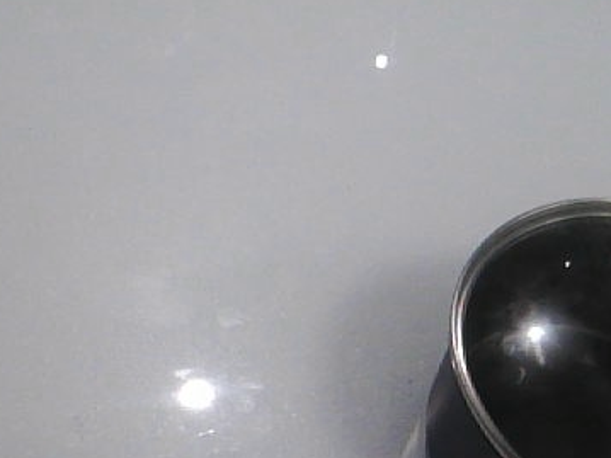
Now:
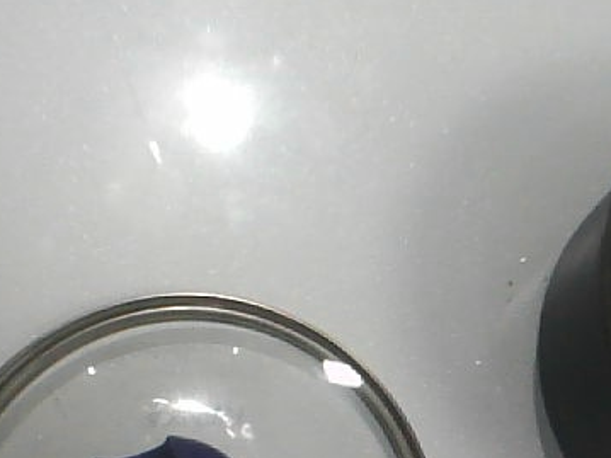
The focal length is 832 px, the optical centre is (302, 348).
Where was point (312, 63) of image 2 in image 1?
[282, 226]
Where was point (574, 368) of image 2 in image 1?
[439, 399]
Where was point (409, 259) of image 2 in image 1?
[338, 349]
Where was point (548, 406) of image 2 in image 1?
[428, 447]
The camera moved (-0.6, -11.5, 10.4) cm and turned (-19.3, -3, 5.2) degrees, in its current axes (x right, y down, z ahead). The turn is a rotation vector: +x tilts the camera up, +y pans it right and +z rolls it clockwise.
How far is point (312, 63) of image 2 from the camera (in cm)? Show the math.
Same point in image 1: (282, 226)
Lens distortion: small
With the camera's turn undone = (282, 226) rotated by (19.3, 3, -5.2) degrees = (300, -87)
Disparity in y = -87 - 63 = -150 px
Pixels from centre = -87 - 348 = -435 px
Depth = (focal length × move down - pixels from centre × move ahead) / disparity = (832 × (-11.5) - (-435) × 10.4) / (-150) = (-9568 - (-4524)) / (-150) = -5044 / (-150) = 33.6 cm
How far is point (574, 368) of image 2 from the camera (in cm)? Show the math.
Same point in image 1: (439, 399)
Lens distortion: small
With the camera's turn undone = (439, 399) rotated by (19.3, 3, -5.2) degrees = (482, 96)
Disparity in y = 96 - 368 = -272 px
Pixels from centre = 96 - 348 = -252 px
Depth = (focal length × move down - pixels from centre × move ahead) / disparity = (832 × (-11.5) - (-252) × 10.4) / (-272) = (-9568 - (-2620.8)) / (-272) = -6947.2 / (-272) = 25.5 cm
